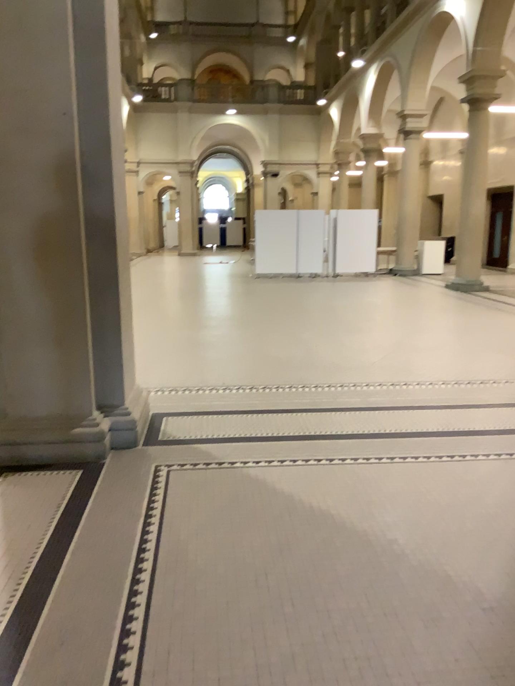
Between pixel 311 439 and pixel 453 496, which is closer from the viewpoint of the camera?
pixel 453 496

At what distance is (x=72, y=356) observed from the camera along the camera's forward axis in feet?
12.1

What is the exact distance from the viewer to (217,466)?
3.62m

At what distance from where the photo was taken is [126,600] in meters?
2.31

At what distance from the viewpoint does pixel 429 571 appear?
2512mm

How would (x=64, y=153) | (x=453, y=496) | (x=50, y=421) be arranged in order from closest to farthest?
(x=453, y=496) → (x=64, y=153) → (x=50, y=421)

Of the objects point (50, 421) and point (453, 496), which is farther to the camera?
point (50, 421)

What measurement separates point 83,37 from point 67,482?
8.85 ft

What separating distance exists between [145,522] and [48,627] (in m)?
0.81

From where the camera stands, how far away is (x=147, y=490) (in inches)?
129

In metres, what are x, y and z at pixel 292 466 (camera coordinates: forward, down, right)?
(3.63, 0.83, 0.23)

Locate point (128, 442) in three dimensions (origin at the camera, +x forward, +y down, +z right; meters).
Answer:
(3.91, 0.73, -0.88)

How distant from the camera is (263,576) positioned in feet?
8.09

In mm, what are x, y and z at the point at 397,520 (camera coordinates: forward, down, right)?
(2959, 960, 731)

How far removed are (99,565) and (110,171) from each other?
238 centimetres

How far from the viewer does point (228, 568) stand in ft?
8.28

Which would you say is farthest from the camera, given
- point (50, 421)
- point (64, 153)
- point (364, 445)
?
point (364, 445)

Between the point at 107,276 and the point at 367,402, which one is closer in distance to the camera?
the point at 107,276

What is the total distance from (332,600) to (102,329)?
234 cm

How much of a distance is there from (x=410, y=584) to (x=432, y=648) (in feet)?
1.23

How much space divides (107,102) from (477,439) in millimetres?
3385

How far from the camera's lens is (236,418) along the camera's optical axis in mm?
4473

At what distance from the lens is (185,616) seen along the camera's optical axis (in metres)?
2.21
